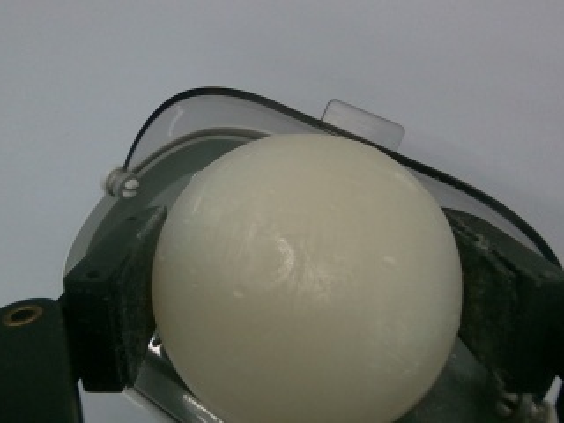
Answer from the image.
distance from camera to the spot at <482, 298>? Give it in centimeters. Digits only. 7.9
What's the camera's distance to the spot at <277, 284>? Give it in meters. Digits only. 0.072
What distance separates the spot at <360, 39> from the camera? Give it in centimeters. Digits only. 18.2
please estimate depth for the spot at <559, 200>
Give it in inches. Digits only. 5.8
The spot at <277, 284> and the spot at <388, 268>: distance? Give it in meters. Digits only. 0.022
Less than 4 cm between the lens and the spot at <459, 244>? no
